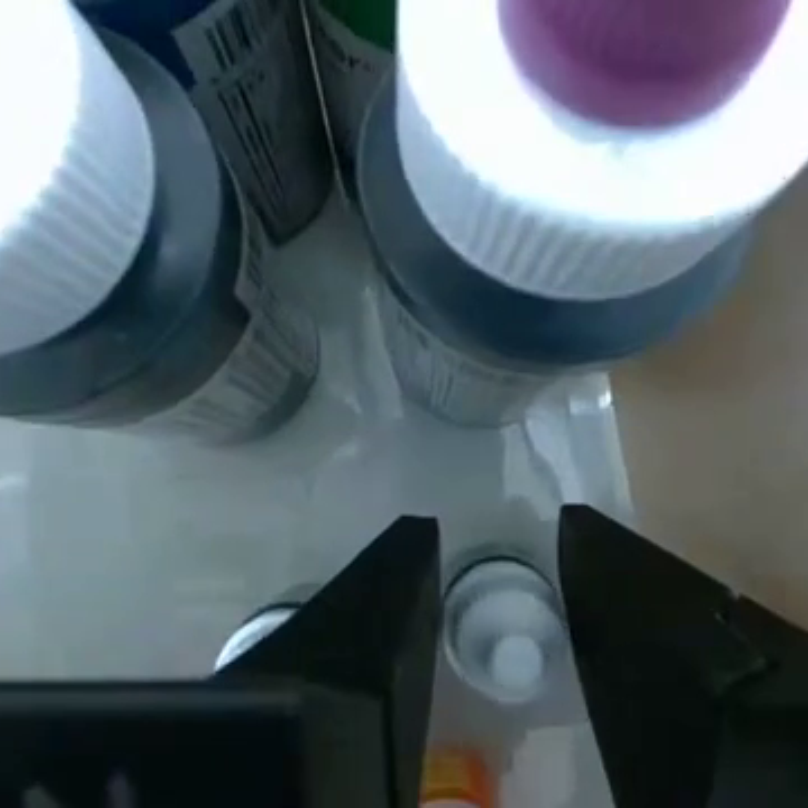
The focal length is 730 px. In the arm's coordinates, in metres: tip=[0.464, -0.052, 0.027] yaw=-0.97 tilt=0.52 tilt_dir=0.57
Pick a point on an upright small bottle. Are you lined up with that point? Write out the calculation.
Upright small bottle: at (499, 629)
Spot straight below the gripper: (486, 530)
Gap right in the image ≈ -0.001 m
Gap up in the image ≈ -0.014 m
Image right, in the arm's axes = (cos(yaw), sin(yaw)) = (cos(-0.97), sin(-0.97)) = (0.565, -0.825)
Image up, in the arm's axes = (-sin(yaw), cos(yaw)) = (0.825, 0.565)
Move = gap right × image right + gap up × image up = -0.001 × (0.565, -0.825) + (-0.014) × (0.825, 0.565) = (-0.012, -0.007) m
Goal = tip + move = (0.464, -0.052) + (-0.012, -0.007) = (0.452, -0.059) m
Length of the move = √((-0.012)² + (-0.007)²) = 0.014 m
Lined up (within 0.02 m)? 0.014 < 0.02, so yes
